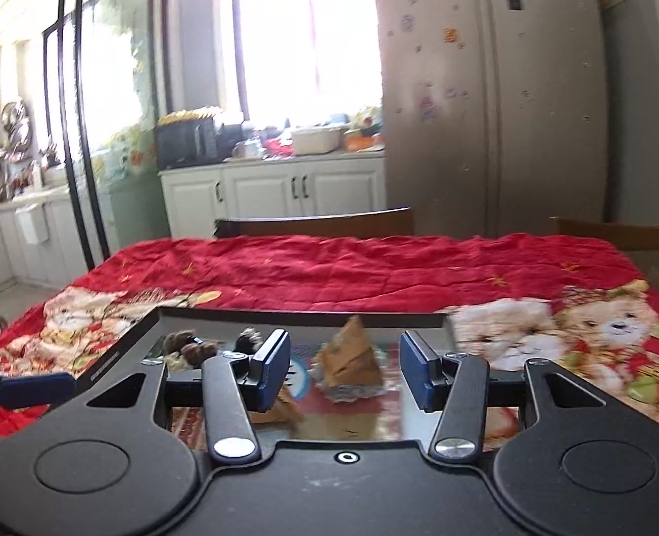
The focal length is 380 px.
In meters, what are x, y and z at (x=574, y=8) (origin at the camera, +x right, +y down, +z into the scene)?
(0.919, -0.972, 0.939)

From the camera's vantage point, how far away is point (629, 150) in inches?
40.55

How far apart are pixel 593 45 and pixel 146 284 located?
1611 millimetres

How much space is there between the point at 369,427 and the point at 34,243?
3292 mm

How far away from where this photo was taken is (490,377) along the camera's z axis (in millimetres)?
87

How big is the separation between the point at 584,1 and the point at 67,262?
11.101 ft

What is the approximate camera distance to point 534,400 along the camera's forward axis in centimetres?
6.8

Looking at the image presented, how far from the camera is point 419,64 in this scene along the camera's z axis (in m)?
1.203

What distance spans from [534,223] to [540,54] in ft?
2.152

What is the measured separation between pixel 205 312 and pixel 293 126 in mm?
1958

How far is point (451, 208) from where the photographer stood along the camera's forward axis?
4.524 ft

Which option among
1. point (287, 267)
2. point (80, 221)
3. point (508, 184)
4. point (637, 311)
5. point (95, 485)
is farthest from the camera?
point (80, 221)

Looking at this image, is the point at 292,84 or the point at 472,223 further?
the point at 292,84

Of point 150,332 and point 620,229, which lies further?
point 620,229

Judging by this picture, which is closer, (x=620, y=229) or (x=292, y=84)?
(x=620, y=229)

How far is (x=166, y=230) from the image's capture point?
7.555 feet

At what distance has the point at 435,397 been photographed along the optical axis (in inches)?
3.74

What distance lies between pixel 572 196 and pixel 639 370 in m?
1.229

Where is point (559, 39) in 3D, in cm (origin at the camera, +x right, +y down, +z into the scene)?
(84.8, -84.1, 101.2)

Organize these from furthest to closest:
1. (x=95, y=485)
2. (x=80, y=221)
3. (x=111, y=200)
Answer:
(x=111, y=200), (x=80, y=221), (x=95, y=485)

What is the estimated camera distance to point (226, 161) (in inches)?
77.29

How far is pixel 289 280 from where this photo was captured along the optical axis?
53.2 cm

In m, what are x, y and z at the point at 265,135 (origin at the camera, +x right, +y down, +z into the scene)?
(-0.383, -0.771, 2.090)
